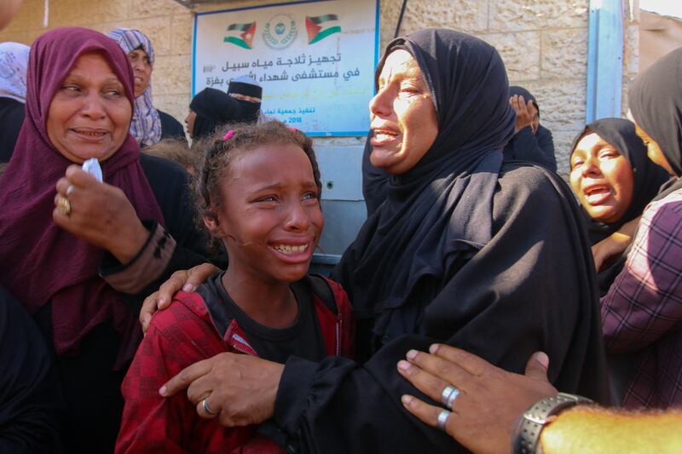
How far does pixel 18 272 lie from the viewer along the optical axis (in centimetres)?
193

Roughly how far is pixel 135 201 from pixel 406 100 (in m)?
1.04

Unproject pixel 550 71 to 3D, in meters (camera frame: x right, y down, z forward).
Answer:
(1.62, -1.21, 4.39)

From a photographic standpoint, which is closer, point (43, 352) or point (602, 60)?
point (43, 352)

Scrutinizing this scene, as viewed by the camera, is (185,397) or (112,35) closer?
(185,397)

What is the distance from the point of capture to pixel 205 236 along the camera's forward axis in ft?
7.18

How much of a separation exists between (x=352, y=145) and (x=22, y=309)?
3.46 metres

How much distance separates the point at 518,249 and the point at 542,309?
16 centimetres

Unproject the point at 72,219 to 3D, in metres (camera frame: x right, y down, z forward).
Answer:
(-0.82, -0.02, 1.74)

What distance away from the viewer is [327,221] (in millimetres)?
3488

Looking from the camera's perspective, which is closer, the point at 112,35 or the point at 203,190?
the point at 203,190

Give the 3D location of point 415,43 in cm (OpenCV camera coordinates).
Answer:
(24, -60, 184)

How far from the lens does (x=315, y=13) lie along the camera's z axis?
506 cm

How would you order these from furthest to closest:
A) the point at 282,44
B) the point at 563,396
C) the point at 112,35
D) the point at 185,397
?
the point at 282,44 → the point at 112,35 → the point at 185,397 → the point at 563,396

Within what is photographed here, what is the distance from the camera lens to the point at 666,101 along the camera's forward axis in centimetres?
224

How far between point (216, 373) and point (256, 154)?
64cm

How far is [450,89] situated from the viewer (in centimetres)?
182

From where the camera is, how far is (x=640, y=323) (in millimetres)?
1849

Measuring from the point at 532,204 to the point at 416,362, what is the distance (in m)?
0.51

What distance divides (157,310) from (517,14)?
3.89 meters

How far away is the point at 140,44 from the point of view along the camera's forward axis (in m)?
3.91

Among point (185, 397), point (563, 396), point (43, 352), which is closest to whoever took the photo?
point (563, 396)

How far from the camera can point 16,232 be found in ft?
6.38
